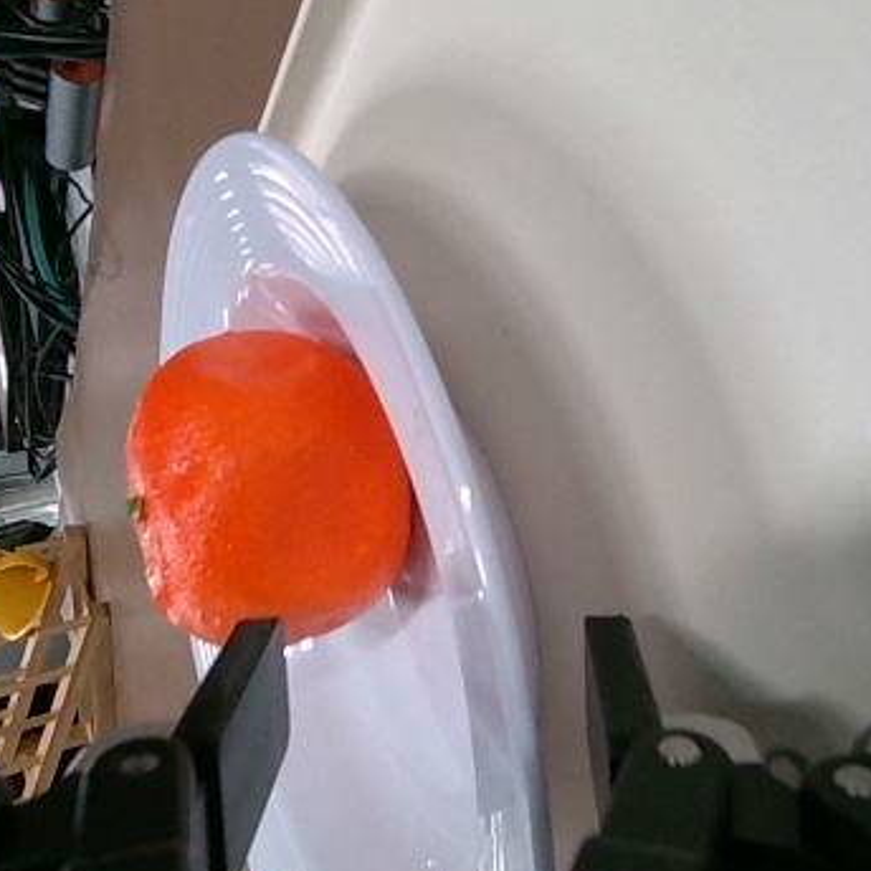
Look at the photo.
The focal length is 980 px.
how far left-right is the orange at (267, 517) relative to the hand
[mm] Left by 38 millimetres
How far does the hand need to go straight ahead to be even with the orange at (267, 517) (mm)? About 47 millimetres
